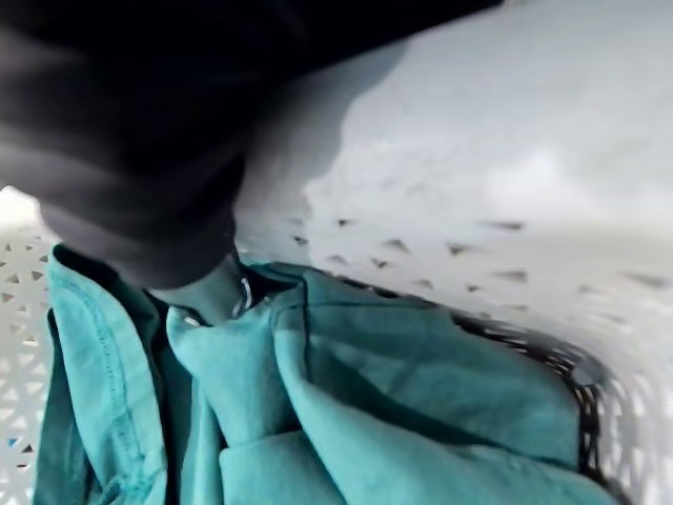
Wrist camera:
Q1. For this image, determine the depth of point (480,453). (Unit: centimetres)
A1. 8.6 centimeters.

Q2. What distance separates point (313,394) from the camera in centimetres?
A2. 8.5 centimeters.

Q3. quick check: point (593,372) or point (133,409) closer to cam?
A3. Point (593,372).

